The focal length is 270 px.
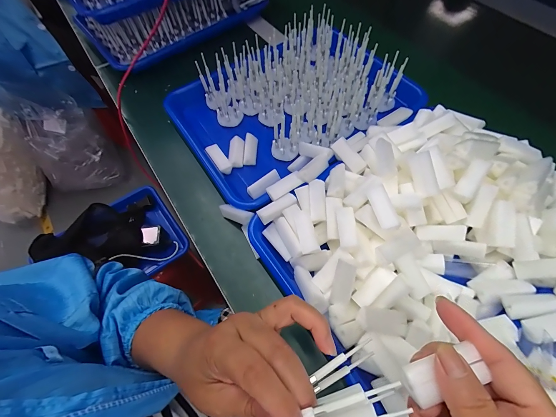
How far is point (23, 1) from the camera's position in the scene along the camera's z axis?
2.603 feet

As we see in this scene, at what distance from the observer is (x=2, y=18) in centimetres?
75.8

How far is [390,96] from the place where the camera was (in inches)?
15.79

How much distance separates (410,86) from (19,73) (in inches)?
44.79

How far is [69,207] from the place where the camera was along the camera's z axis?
1212 mm

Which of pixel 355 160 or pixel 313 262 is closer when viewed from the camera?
pixel 313 262

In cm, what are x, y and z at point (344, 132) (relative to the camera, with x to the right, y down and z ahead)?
(9.6, -11.0, 39.2)

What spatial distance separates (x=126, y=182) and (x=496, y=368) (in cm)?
131.4

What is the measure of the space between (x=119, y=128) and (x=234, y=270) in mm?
1088

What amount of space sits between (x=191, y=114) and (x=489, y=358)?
1.416 feet

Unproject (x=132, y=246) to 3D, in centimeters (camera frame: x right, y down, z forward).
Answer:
(-34.3, 9.0, 64.2)

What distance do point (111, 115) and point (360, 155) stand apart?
1160 mm

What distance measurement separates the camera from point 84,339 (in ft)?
0.804

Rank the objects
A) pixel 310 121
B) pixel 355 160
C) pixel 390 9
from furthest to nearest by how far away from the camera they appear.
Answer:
pixel 390 9, pixel 310 121, pixel 355 160

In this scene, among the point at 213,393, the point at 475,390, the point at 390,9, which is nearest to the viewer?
the point at 475,390

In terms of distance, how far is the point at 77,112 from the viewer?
0.943 m

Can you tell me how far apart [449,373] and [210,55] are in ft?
1.908

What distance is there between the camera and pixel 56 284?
294mm

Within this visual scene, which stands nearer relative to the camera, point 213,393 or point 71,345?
point 213,393

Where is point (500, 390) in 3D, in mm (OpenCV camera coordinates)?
(122, 100, 149)

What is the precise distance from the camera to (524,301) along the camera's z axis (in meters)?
0.252

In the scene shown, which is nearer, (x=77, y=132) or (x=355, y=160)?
(x=355, y=160)

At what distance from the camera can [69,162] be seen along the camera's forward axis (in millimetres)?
1054
